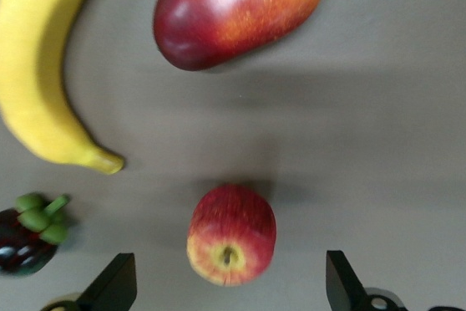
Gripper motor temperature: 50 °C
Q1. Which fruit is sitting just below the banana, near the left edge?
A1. The mangosteen

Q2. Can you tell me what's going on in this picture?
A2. A robot gripper is above a grey surface with a banana, an apple, a mangosteen and what looks like a red mango on it.

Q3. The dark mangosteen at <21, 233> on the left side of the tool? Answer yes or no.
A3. Yes

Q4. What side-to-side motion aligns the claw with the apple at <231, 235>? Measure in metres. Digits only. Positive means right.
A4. -0.005

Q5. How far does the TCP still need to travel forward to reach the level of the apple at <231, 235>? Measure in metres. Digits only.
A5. 0.067

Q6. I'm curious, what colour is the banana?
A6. The banana is yellow.

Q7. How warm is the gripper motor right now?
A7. 50 °C

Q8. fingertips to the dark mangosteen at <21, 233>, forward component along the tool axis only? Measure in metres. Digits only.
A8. 0.096

